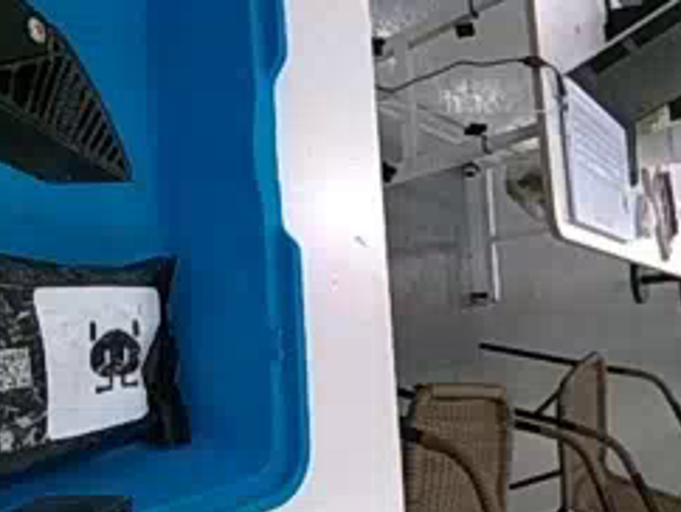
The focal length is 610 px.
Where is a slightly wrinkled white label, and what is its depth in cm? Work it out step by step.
Location: (99, 319)
Edges: (97, 288), (97, 429)
Span in the image = 429 − 288 = 141 px
Real span ≈ 5.5 cm
Distance = focal length × real span ÷ span in the image = 610 × 5.5 ÷ 141 = 23.8 cm
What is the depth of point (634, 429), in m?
3.950
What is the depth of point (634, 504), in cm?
169.3
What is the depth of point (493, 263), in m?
2.184
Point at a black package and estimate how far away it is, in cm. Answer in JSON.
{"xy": [46, 369], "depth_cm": 21.6}
